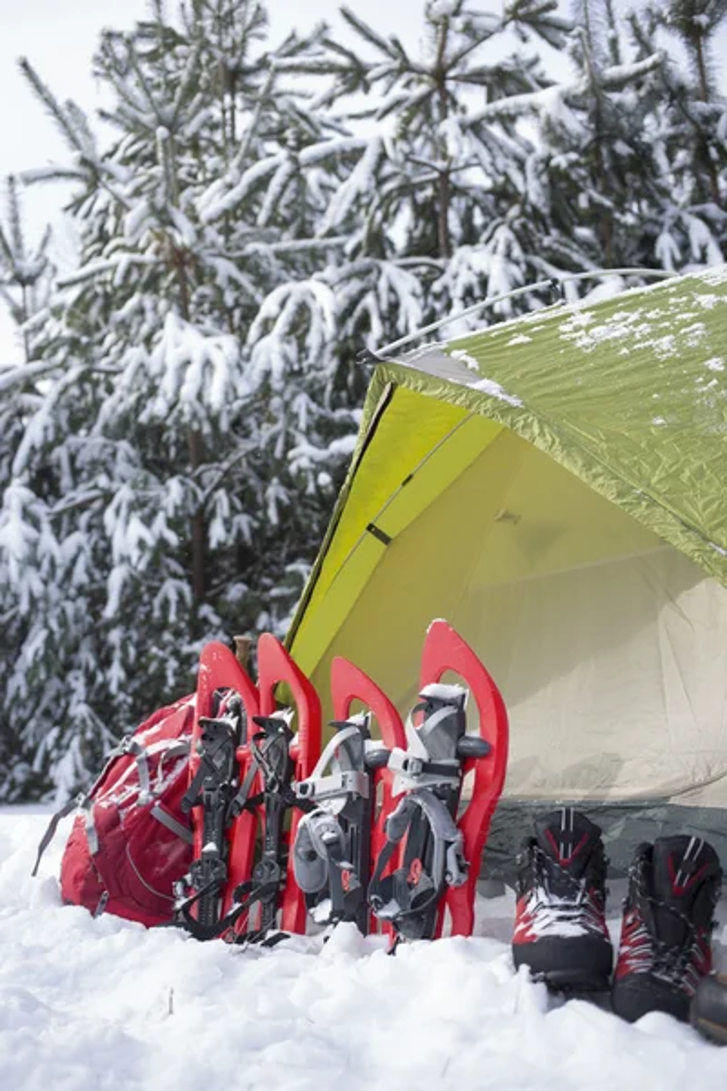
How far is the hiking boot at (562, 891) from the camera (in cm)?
200.8
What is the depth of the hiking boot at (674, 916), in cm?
190.0
